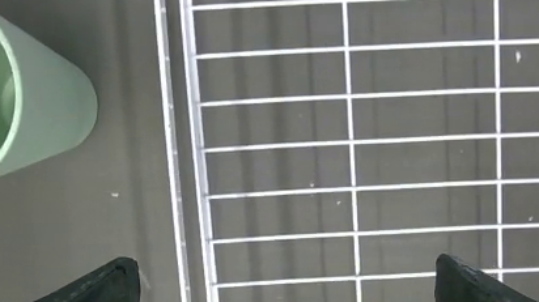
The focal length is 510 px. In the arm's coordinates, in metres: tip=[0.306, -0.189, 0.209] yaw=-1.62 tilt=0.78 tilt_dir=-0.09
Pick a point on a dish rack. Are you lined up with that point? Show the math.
Dish rack: at (410, 75)
Spot straight below the gripper: (278, 207)
Gap right in the image ≈ 0.086 m
Gap up in the image ≈ 0.085 m
Image right, in the arm's axes = (cos(yaw), sin(yaw)) = (cos(-1.62), sin(-1.62)) = (-0.049, -0.999)
Image up, in the arm's axes = (-sin(yaw), cos(yaw)) = (0.999, -0.049)
Move = gap right * image right + gap up * image up = 0.086 * (-0.049, -0.999) + 0.085 * (0.999, -0.049) = (0.081, -0.090) m
Goal = tip + move = (0.306, -0.189) + (0.081, -0.090) = (0.387, -0.279) m
Length of the move = sqrt(0.081^2 + (-0.090)^2) = 0.121 m
Lined up (within 0.02 m)? 0.121 >= 0.02, so no
